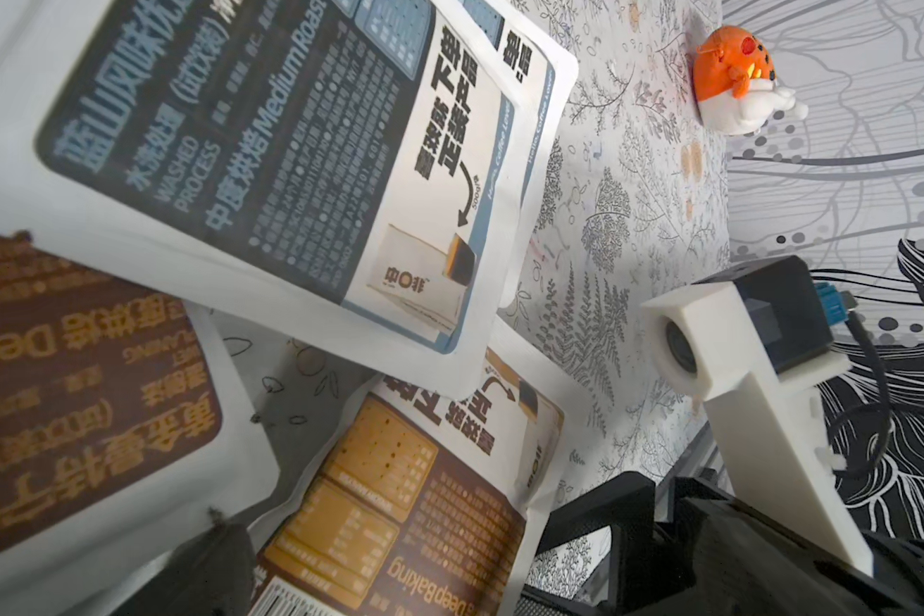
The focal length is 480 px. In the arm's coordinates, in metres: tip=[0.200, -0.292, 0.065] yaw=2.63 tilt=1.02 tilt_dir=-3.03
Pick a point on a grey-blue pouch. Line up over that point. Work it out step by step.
Grey-blue pouch: pixel (236, 124)
Spot straight below the gripper: (362, 500)
Error right in the picture ≈ -0.036 m
Error up in the picture ≈ 0.075 m
Picture right, in the arm's axes = (cos(yaw), sin(yaw)) = (cos(2.63), sin(2.63)) = (-0.872, 0.490)
Picture up, in the arm's axes = (-sin(yaw), cos(yaw)) = (-0.490, -0.872)
Move = error right * picture right + error up * picture up = -0.036 * (-0.872, 0.490) + 0.075 * (-0.490, -0.872) = (-0.005, -0.083) m
New position = tip + move = (0.200, -0.292) + (-0.005, -0.083) = (0.195, -0.375) m
Length of the move = sqrt((-0.005)^2 + (-0.083)^2) = 0.083 m
Lined up to begin with (within 0.02 m)? 0.083 >= 0.02, so no
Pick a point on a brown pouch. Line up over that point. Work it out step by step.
Brown pouch: pixel (406, 543)
Spot straight below the gripper: (362, 500)
Error right in the picture ≈ 0.011 m
Error up in the picture ≈ -0.012 m
Picture right, in the arm's axes = (cos(yaw), sin(yaw)) = (cos(2.63), sin(2.63)) = (-0.872, 0.490)
Picture up, in the arm's axes = (-sin(yaw), cos(yaw)) = (-0.490, -0.872)
Move = error right * picture right + error up * picture up = 0.011 * (-0.872, 0.490) + (-0.012) * (-0.490, -0.872) = (-0.004, 0.016) m
New position = tip + move = (0.200, -0.292) + (-0.004, 0.016) = (0.196, -0.276) m
Length of the move = sqrt((-0.004)^2 + 0.016^2) = 0.016 m
Lined up to begin with (within 0.02 m)? 0.016 < 0.02, so yes
